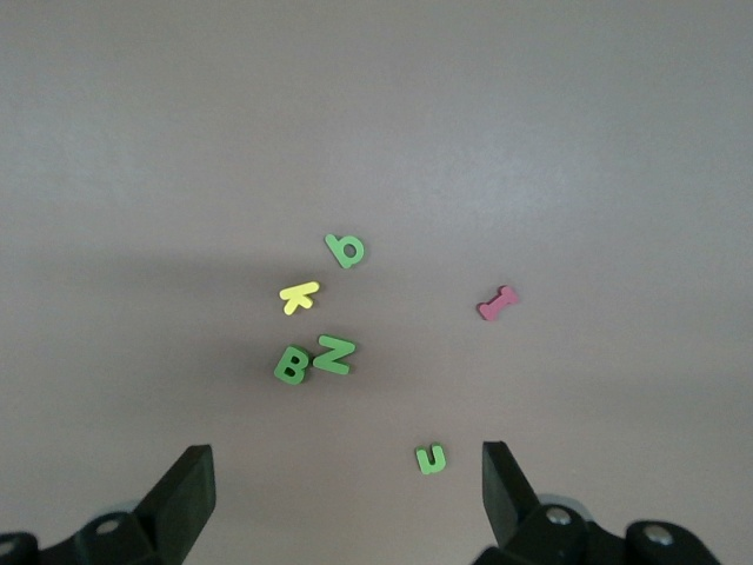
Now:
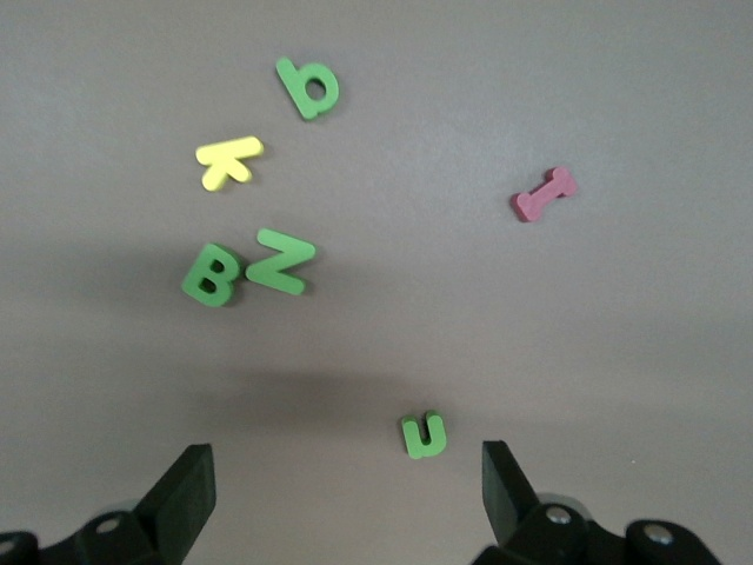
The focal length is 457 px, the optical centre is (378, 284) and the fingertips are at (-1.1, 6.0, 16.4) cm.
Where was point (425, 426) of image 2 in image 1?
[431, 452]
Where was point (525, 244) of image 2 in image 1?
[488, 333]
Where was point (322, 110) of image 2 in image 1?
[354, 262]
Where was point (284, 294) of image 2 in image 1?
[336, 374]
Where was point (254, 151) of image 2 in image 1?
[314, 289]
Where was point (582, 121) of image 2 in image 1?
[519, 256]
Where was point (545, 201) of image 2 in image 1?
[498, 307]
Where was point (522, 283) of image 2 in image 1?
[489, 357]
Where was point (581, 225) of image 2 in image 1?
[525, 319]
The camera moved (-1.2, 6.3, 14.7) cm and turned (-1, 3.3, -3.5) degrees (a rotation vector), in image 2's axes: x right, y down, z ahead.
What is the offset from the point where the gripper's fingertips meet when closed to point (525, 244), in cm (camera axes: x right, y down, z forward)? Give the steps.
Same point in image 1: (488, 333)
Lens distortion: small
Corrected for the turn = (488, 333) rotated by (1, -3.3, 3.5) degrees = (457, 330)
Parallax in y = 330 − 244 = 86 px
Pixels from centre = 330 − 284 = 46 px
Depth = (focal length × move down − pixels from centre × move ahead) / parallax = (457 × 6.3 − 46 × 14.7) / 86 = (2879.1 − 676.2) / 86 = 2202.9 / 86 = 25.6 cm
Right of the camera = (x − centre x) × depth / focal length = (525 − 378) × 25.6 / 457 = 8.2 cm
Down from the camera = (y − centre y) × depth / focal length = (244 − 284) × 25.6 / 457 = -2.2 cm
Offset = (right, down, depth) − fingertips = (8.2, -2.2, 25.6) − (-1.1, 6.0, 16.4) = (9.3, -8.2, 9.2) cm
Would closing now pinch that exact spot? no
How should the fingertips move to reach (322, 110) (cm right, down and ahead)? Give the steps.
Same point in image 1: (354, 262)
Lens distortion: small
Corrected for the turn = (354, 262) rotated by (1, -3.3, 3.5) degrees = (329, 252)
Parallax in y = 252 − 110 = 142 px
Pixels from centre = 252 − 284 = -32 px
Depth = (focal length × move down − pixels from centre × move ahead) / parallax = (457 × 6.3 − (-32) × 14.7) / 142 = (2879.1 − (-470.4)) / 142 = 3349.5 / 142 = 23.6 cm
Right of the camera = (x − centre x) × depth / focal length = (322 − 378) × 23.6 / 457 = -2.9 cm
Down from the camera = (y − centre y) × depth / focal length = (110 − 284) × 23.6 / 457 = -9.0 cm
Offset = (right, down, depth) − fingertips = (-2.9, -9.0, 23.6) − (-1.1, 6.0, 16.4) = (-1.8, -15.0, 7.2) cm
Would closing now pinch that exact spot? no
